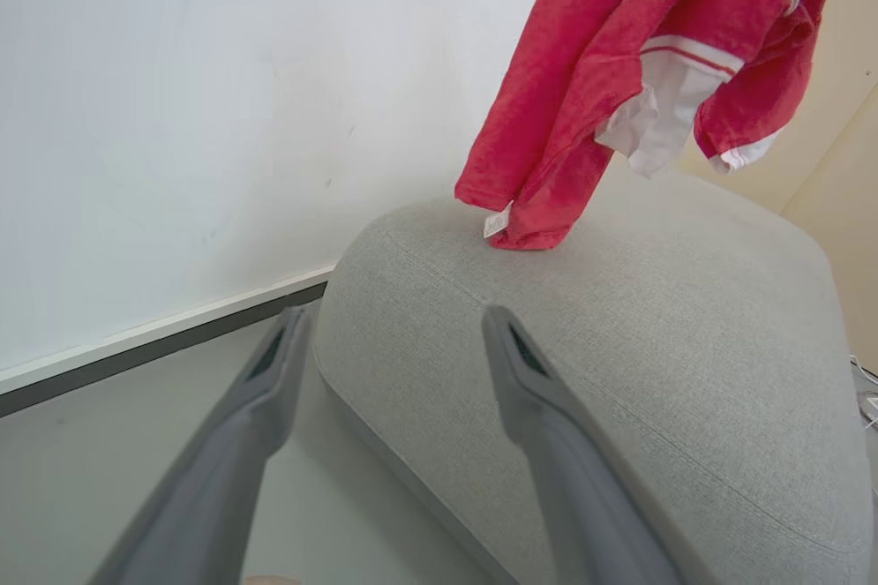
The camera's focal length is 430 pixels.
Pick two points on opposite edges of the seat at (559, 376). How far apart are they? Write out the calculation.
Real span ≈ 56.6 cm
Opposite edges: (322, 376), (851, 376)
Span in pixels = 851 - 322 = 529 px
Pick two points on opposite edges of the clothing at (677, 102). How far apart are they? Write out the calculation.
Real span ≈ 22.5 cm
Opposite edges: (521, 34), (771, 143)
Span in pixels = √((771 - 521)² + (143 - 34)²) = 273 px
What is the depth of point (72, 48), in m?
0.379
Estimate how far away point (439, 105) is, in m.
0.805
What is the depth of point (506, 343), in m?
0.091
